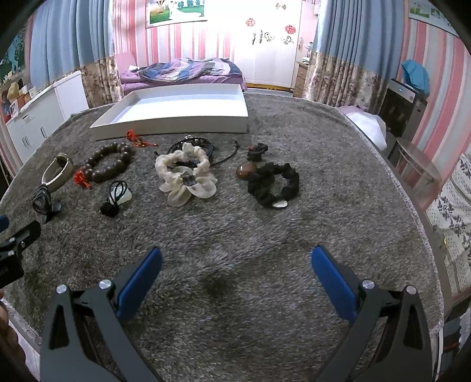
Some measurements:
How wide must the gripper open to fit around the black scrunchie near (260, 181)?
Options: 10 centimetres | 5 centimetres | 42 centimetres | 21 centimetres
5 centimetres
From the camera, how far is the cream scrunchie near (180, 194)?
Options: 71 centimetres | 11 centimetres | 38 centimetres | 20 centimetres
20 centimetres
